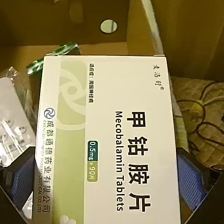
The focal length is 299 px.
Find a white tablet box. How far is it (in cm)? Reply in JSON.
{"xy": [107, 141], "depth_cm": 13.2}
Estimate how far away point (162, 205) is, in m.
0.118
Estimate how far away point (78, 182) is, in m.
0.123
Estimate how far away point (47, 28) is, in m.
0.439
